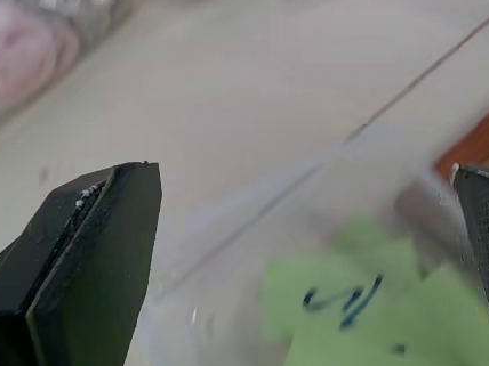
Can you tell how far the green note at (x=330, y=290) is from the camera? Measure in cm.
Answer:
20.0 cm
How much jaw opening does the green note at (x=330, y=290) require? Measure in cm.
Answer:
3.5 cm
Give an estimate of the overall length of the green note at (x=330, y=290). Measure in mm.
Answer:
71 mm
